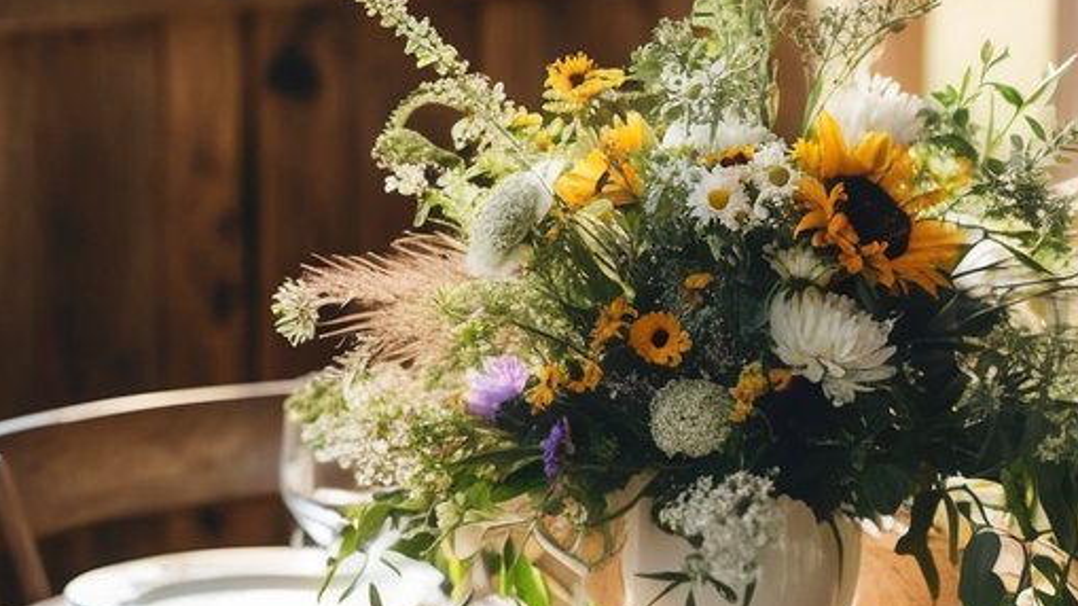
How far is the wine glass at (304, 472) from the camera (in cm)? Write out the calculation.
Opposite edges: (287, 400), (363, 500)
True size ≈ 8.7 cm
Size in the image = √((363 − 287)² + (500 − 400)²) = 126 px
Focal length ≈ 3330 px
Distance from the camera = focal length × true size ÷ size in the image = 3330 × 8.7 ÷ 126 = 229.9 cm
